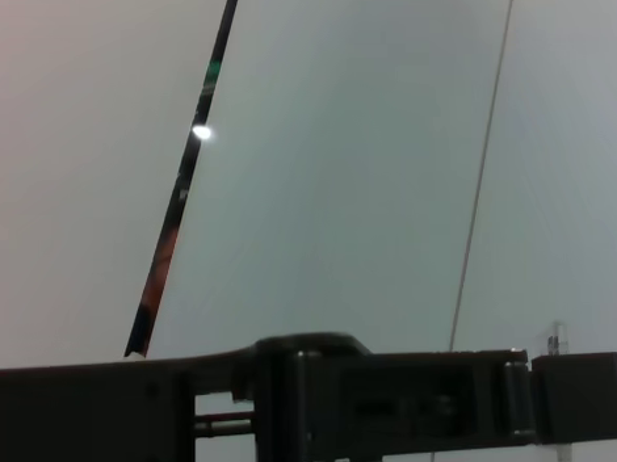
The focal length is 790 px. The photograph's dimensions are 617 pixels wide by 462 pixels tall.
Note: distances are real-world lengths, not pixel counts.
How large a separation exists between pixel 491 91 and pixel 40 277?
1.522 ft

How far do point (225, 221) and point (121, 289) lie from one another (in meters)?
0.137

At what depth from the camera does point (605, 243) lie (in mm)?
484

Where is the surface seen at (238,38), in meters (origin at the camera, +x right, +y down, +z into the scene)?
(-0.076, -0.209, 0.869)

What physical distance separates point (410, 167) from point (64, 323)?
1.278 feet

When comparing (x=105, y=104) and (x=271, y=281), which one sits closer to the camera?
(x=271, y=281)

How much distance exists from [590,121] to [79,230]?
20.05 inches

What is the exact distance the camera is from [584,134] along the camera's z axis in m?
0.517

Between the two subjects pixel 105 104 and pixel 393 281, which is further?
pixel 105 104

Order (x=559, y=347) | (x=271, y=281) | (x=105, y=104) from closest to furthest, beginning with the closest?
1. (x=559, y=347)
2. (x=271, y=281)
3. (x=105, y=104)

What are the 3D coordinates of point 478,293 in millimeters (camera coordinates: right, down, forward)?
(117, 43, 543)

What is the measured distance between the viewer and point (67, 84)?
794 mm

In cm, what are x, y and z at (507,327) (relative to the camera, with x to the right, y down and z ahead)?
(13.1, 6.4, 51.9)

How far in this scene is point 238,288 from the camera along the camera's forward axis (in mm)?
753

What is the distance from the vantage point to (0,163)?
75.5 centimetres

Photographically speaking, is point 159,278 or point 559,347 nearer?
point 559,347

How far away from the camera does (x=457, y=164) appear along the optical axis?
0.589 meters

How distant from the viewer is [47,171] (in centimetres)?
78.5

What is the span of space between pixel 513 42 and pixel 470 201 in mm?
124

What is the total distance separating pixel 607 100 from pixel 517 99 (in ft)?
0.231

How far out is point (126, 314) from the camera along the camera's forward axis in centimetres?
84.4

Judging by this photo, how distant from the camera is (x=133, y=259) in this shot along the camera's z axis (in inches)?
33.34

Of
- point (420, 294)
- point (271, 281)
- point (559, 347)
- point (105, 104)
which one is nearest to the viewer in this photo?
point (559, 347)
